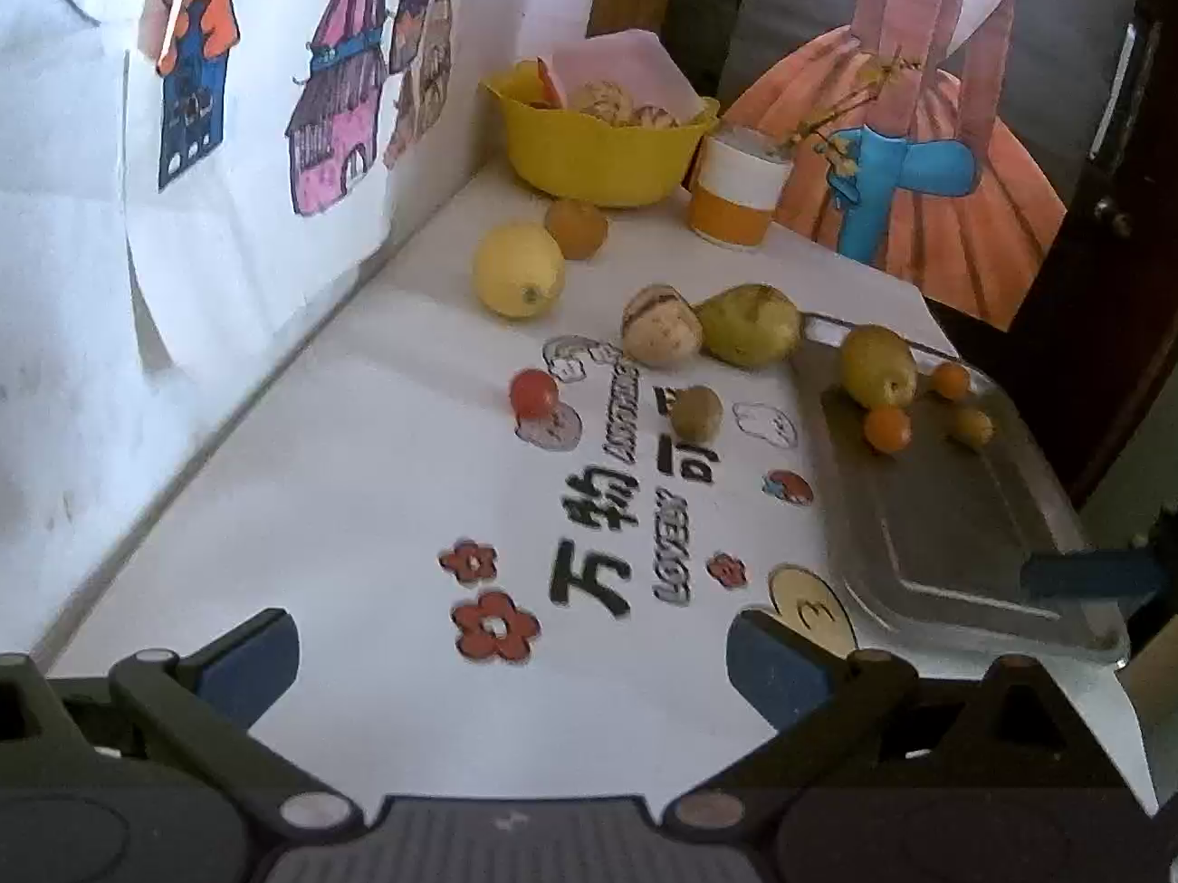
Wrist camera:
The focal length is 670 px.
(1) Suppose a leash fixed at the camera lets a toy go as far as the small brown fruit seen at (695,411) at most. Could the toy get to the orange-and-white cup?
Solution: no
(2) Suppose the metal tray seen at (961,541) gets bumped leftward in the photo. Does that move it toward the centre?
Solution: yes
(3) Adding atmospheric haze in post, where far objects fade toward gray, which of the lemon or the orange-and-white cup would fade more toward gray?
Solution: the orange-and-white cup
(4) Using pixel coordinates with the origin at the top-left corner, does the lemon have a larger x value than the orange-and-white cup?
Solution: no
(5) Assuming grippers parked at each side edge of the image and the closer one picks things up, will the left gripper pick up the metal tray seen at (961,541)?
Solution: no
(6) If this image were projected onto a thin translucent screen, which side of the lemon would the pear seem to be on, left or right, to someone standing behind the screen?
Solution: left
